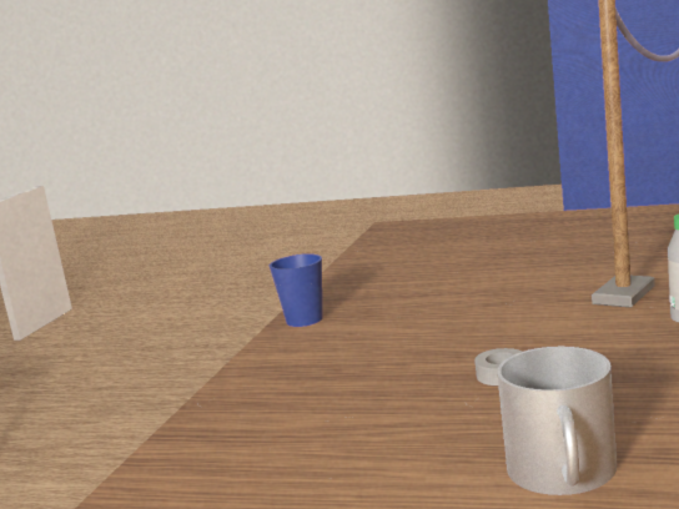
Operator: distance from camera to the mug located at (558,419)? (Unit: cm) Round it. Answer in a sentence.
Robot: I'd say 71 cm.
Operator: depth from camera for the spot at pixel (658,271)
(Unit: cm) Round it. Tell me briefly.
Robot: Looks like 122 cm.
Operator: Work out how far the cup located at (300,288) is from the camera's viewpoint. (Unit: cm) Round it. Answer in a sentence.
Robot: That's 119 cm.
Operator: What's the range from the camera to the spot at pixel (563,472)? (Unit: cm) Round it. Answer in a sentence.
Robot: The depth is 71 cm.
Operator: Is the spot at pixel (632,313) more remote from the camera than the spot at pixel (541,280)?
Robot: No.
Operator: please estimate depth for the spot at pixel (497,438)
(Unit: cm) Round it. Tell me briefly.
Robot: 83 cm from the camera.
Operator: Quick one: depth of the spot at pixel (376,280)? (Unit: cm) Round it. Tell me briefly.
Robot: About 136 cm from the camera.
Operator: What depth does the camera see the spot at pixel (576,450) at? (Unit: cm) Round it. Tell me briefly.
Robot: Maybe 67 cm.
